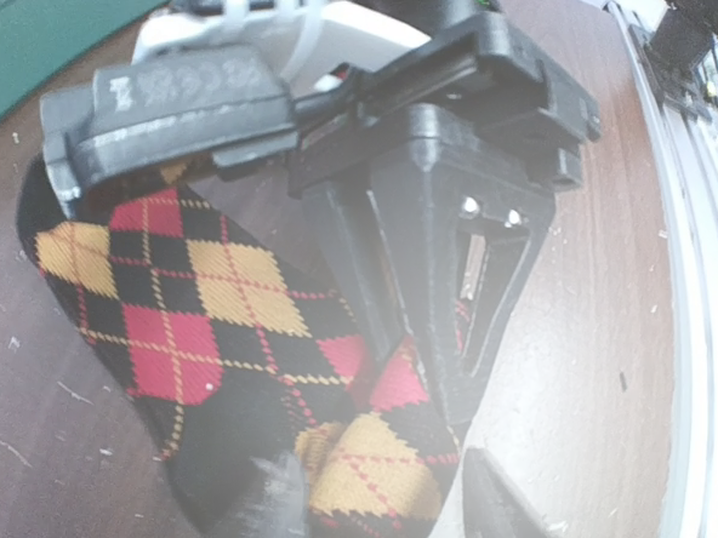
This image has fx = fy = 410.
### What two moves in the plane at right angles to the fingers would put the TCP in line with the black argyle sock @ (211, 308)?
2.6 inches left / 0.3 inches up

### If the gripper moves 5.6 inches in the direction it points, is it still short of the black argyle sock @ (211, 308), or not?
Nope

